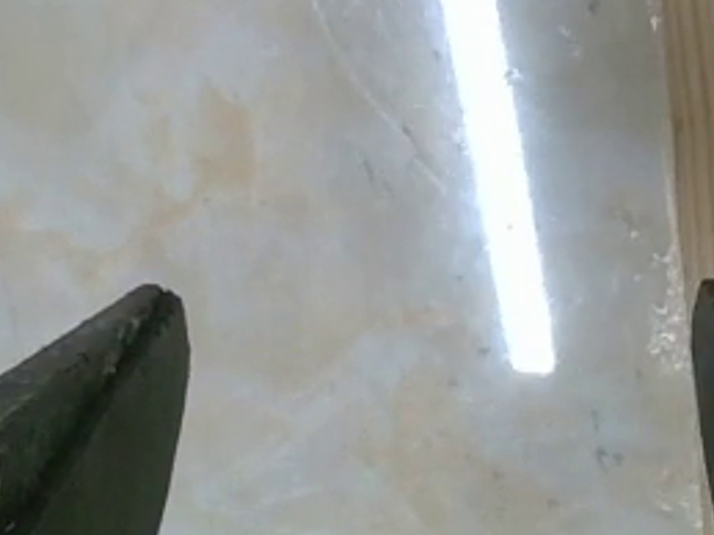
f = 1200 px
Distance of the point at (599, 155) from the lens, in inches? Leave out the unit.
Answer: 7.1
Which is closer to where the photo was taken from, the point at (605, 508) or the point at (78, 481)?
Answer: point at (78, 481)
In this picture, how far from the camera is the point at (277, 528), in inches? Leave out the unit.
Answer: 10.1
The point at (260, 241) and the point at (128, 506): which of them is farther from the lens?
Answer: point at (260, 241)
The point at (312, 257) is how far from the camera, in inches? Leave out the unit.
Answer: 8.7
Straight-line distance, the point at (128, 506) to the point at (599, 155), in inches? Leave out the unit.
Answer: 3.6
